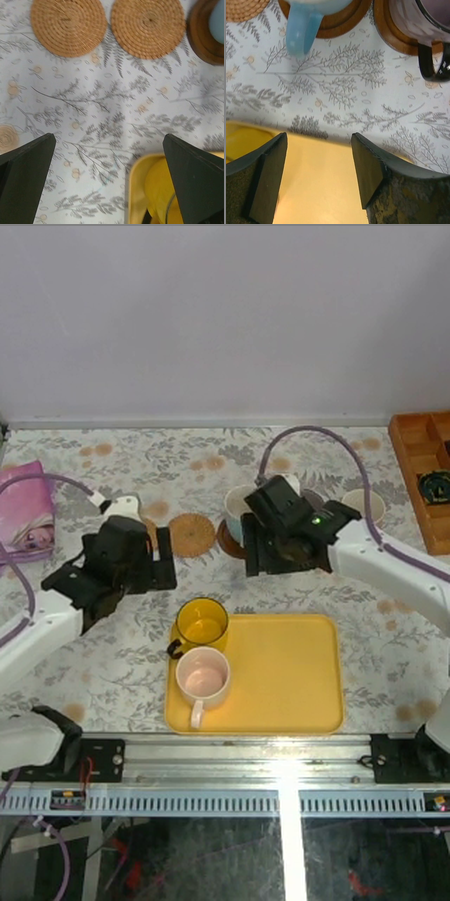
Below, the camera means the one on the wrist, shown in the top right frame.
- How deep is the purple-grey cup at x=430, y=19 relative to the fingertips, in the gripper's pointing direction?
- 42 mm along the approach axis.
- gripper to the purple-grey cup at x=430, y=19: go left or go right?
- Right!
